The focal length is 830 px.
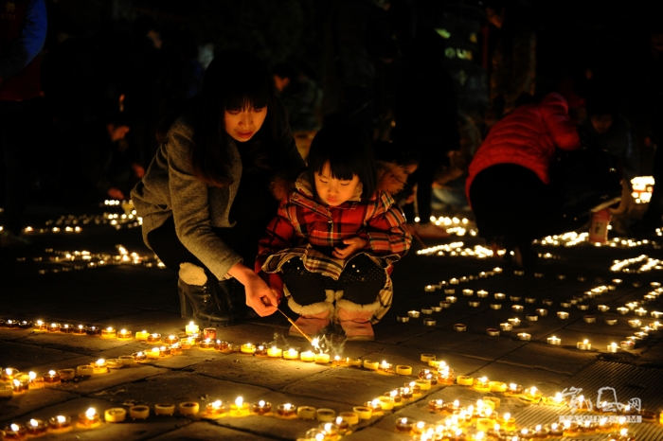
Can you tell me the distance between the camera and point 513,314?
4723 mm

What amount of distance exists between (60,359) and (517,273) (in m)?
3.51

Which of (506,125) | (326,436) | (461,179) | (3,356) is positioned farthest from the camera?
(461,179)

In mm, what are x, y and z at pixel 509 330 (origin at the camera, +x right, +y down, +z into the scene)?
(926, 576, 4309)

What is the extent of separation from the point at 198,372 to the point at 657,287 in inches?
136

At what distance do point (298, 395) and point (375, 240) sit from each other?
41.8 inches

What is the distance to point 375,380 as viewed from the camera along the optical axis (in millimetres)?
3367

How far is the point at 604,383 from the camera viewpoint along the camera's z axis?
11.1ft

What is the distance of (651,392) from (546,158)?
3.02 m

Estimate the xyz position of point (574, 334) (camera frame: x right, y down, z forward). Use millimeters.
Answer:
(1253, 589, 4262)

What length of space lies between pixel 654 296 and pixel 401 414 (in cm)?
289

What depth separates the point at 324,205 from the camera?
4.00 metres

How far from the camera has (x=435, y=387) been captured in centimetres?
328

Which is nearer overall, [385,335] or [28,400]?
[28,400]

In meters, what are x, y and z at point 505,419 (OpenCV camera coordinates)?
(0.59, 0.68, 2.81)

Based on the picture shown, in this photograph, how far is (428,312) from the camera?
466 cm

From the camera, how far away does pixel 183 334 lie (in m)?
4.06

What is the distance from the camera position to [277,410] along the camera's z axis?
291cm

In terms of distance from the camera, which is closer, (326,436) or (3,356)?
(326,436)

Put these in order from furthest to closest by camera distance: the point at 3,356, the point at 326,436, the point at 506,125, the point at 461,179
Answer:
the point at 461,179, the point at 506,125, the point at 3,356, the point at 326,436

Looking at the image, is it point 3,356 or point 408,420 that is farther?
point 3,356

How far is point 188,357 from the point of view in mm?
3670

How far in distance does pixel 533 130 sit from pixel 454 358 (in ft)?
9.17
